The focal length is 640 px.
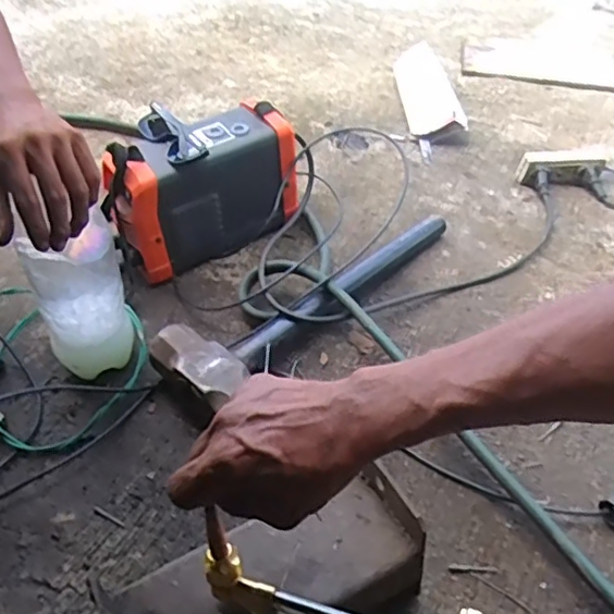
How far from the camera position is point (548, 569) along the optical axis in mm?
572

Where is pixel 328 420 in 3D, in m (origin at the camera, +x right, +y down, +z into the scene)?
(0.013, 0.067, 0.377)

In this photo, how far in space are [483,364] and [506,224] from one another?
618mm

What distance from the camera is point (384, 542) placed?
1.663 feet

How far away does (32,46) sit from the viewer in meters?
1.297

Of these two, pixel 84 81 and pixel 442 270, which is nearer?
pixel 442 270

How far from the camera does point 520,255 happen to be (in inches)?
34.27

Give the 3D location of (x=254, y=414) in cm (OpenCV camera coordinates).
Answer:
(-3.2, 6.4, 38.3)

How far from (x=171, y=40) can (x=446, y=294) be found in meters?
0.921

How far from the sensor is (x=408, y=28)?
1.551 metres

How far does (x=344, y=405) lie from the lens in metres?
0.382

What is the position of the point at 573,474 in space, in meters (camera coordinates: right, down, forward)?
(0.270, 0.169, 0.646)

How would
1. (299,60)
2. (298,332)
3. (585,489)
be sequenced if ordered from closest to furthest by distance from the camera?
1. (585,489)
2. (298,332)
3. (299,60)

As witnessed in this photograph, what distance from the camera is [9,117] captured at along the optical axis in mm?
521

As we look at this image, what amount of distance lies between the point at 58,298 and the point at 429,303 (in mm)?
443

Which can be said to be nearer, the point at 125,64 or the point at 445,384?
the point at 445,384

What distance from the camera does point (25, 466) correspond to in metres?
0.675

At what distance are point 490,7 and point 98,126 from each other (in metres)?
1.198

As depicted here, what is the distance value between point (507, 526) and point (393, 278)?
34.8 centimetres

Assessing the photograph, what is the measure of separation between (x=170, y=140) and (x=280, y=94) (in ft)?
1.508

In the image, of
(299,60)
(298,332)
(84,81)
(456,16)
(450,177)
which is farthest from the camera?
(456,16)

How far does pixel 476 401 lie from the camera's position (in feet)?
1.141

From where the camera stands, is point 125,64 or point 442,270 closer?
point 442,270
